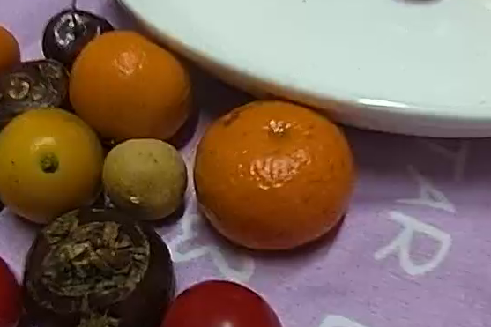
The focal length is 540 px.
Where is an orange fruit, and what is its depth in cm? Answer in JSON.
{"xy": [274, 167], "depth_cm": 13.9}
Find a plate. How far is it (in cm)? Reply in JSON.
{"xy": [278, 12], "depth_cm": 21.4}
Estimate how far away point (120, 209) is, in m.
0.147
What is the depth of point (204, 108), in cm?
18.9
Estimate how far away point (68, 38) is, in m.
0.187
